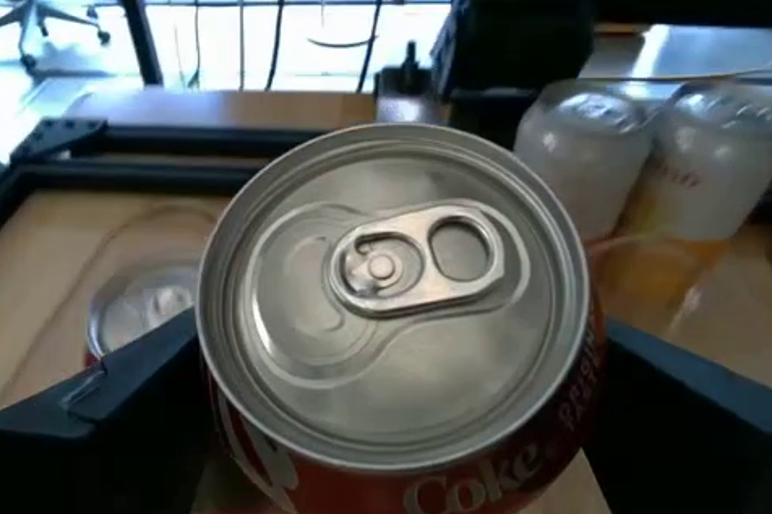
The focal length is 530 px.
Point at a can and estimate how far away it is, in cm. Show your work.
Position in the image: (586, 133)
Edge pixels: (519, 128), (632, 181)
Apparent span = √((632 - 519)² + (181 - 128)²) = 125 px
True span ≈ 6.1 cm
Distance from the camera = focal length × true span / apparent span = 530 × 6.1 / 125 = 25.9 cm
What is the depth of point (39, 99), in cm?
221.4
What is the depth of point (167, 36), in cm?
233.5
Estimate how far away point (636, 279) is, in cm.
31.5
